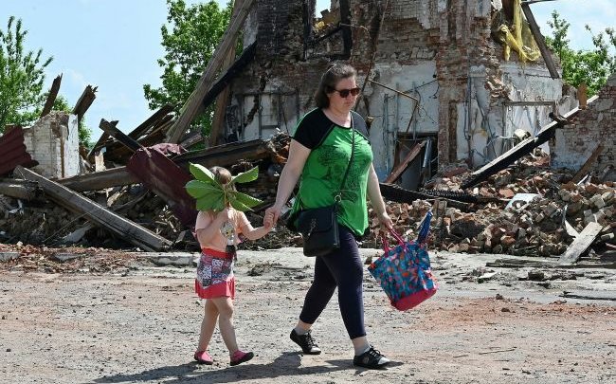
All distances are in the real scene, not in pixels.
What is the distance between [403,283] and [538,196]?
39.9ft

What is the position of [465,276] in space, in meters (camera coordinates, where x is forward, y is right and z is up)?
(13.97, 1.99, -1.06)

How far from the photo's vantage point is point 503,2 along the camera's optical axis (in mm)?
26500

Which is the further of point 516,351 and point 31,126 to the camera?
point 31,126

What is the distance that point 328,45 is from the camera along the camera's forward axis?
28.3m

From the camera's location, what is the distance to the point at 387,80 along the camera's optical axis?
1060 inches

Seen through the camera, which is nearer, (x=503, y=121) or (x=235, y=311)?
(x=235, y=311)

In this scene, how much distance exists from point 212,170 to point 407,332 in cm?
226

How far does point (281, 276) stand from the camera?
1470 cm

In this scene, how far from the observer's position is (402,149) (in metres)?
27.0

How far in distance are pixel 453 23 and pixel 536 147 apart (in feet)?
11.6

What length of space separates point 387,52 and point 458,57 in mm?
2099

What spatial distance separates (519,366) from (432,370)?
0.56m

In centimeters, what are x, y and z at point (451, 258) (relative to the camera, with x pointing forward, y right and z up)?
(1623, 210, -97)

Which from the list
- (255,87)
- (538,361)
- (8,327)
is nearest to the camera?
(538,361)

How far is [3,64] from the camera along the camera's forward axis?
5244 centimetres

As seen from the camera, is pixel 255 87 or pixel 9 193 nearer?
pixel 9 193

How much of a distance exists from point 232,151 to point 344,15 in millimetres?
8686

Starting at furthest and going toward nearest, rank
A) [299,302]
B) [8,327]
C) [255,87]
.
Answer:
[255,87], [299,302], [8,327]

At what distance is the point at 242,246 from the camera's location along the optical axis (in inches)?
736

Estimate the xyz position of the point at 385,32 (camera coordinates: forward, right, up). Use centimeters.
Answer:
(2683, 187, 385)

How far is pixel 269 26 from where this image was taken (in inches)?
1174

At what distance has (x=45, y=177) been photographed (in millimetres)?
22078
